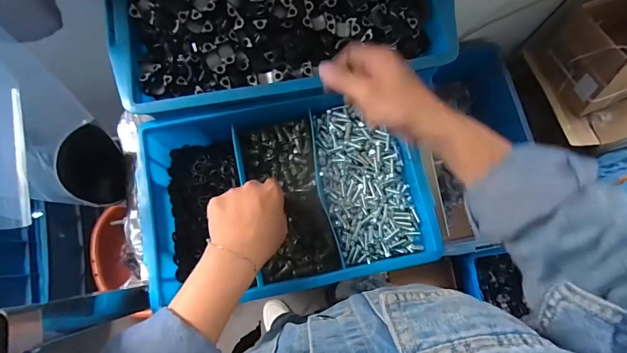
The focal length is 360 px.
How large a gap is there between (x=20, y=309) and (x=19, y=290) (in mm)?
940

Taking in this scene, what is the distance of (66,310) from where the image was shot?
0.469 m

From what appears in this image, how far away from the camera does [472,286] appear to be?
1.091 meters

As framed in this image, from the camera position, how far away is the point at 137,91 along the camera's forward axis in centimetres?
46.3

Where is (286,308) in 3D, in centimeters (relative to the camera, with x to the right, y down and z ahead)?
(-10.0, 48.8, 134.3)

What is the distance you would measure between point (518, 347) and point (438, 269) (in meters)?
0.982

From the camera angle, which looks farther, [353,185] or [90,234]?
[90,234]

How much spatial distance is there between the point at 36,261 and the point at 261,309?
70.9cm

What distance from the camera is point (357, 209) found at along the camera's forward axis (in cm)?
47.3

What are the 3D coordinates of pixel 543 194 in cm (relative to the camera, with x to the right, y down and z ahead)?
(19.5, 1.5, 30.6)

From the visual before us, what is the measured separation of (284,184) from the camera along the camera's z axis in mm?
490

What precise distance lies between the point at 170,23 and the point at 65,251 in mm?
1042

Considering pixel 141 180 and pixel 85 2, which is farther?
pixel 85 2

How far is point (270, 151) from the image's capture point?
496 mm

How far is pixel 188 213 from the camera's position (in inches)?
19.51

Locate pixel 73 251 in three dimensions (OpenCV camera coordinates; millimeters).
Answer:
(-815, 255, 1229)

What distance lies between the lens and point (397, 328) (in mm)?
223

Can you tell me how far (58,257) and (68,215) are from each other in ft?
0.522

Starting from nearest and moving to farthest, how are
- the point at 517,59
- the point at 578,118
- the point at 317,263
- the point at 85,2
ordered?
the point at 317,263, the point at 85,2, the point at 578,118, the point at 517,59

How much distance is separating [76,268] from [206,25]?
1.135 metres

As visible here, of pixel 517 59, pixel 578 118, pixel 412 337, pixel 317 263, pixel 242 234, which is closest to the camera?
pixel 412 337

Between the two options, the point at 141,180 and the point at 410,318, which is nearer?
the point at 410,318

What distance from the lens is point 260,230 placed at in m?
0.369
